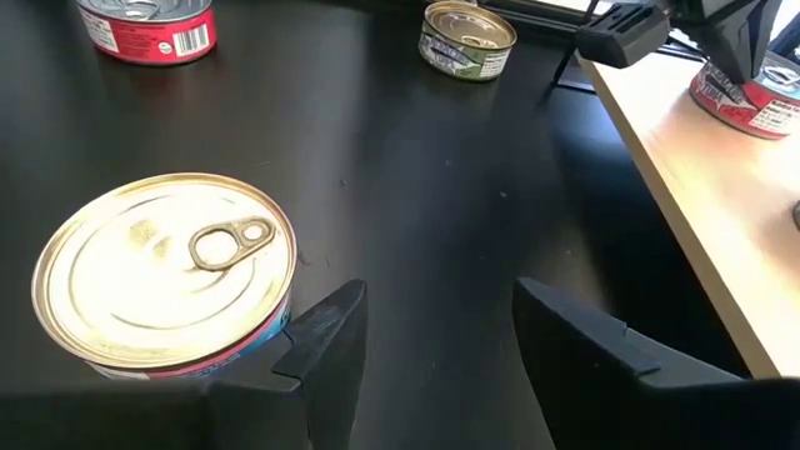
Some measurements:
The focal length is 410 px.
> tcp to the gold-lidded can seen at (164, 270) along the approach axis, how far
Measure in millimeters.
33 millimeters
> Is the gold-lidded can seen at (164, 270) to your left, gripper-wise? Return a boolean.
True
